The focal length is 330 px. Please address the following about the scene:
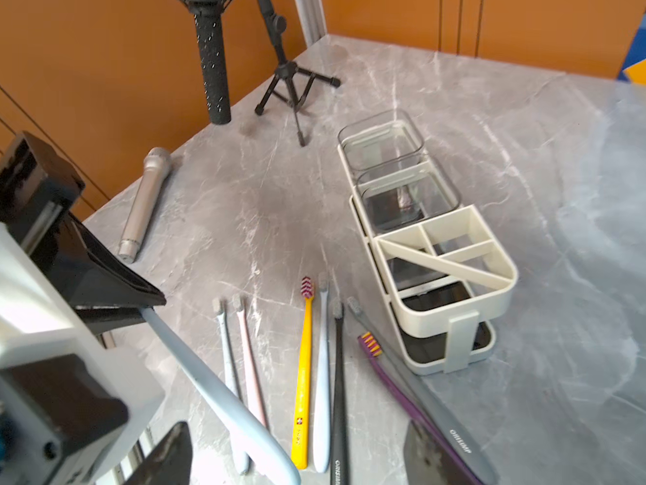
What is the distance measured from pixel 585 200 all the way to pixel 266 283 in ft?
1.204

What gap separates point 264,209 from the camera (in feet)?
1.626

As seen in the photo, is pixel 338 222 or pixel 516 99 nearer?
pixel 338 222

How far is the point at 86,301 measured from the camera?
150 mm

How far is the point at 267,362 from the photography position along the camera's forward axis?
35.1 centimetres

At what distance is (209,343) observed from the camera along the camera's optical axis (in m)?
0.381

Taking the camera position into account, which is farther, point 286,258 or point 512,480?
point 286,258

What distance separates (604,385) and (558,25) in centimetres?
46.2

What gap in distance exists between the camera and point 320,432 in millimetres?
293

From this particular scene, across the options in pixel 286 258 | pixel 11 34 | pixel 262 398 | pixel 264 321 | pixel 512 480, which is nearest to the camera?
pixel 512 480

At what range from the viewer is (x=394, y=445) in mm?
281

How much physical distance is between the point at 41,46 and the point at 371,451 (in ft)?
2.385

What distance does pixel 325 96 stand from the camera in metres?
0.642

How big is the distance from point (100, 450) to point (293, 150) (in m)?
0.517

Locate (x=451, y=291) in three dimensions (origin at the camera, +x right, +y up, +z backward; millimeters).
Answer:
(125, -46, -335)

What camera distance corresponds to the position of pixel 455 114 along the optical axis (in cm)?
51.3

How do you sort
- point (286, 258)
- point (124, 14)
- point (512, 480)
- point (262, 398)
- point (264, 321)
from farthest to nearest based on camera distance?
point (124, 14) > point (286, 258) > point (264, 321) > point (262, 398) > point (512, 480)

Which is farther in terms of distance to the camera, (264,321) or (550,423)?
(264,321)

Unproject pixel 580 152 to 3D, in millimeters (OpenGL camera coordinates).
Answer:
(302, 99, -417)

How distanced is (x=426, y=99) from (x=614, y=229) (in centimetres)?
31.5

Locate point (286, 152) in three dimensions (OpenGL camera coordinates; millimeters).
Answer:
(-67, 145, -568)

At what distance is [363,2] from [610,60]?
0.445m

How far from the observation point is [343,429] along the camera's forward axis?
29.2cm
